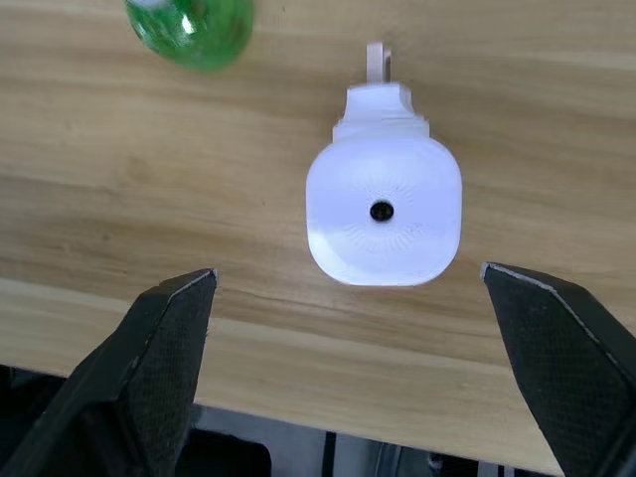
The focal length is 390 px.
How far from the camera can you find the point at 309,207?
13.1cm

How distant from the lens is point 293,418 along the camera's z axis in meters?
0.216

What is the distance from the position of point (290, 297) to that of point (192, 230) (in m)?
0.060

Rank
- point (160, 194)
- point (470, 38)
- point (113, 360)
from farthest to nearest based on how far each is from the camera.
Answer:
point (160, 194)
point (470, 38)
point (113, 360)

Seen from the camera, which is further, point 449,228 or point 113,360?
point 449,228

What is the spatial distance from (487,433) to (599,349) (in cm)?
17.1

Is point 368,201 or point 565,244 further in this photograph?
point 565,244

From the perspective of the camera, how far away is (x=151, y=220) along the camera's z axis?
195 mm

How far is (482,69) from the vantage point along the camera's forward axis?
158 mm

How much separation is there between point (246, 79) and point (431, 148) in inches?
3.63

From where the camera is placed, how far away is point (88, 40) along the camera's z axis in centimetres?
17.5

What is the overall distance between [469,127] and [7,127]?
0.224 m

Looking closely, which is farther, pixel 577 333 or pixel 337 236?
pixel 337 236

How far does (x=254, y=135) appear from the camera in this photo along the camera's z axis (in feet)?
0.580

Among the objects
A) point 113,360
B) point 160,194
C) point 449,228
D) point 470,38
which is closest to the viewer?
point 113,360

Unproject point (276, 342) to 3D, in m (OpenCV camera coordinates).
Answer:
(-0.023, 0.056, 0.206)

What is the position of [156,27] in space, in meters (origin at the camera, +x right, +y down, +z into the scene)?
(-0.060, -0.077, 0.139)

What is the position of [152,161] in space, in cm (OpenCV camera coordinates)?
(-8.1, -3.7, 18.7)

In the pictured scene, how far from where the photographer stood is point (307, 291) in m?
0.196

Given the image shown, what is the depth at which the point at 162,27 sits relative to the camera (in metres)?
0.139

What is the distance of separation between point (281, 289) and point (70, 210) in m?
0.119

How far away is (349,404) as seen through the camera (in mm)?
210

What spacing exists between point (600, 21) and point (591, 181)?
0.203 ft
